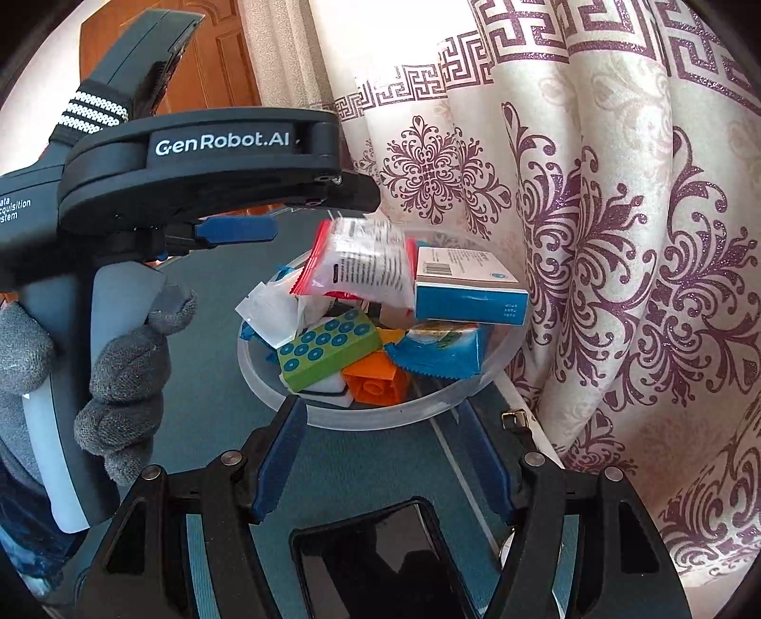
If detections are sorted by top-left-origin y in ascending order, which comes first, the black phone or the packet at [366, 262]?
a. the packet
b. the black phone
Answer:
a.
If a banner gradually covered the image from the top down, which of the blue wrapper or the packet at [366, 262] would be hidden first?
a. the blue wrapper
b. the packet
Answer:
b.
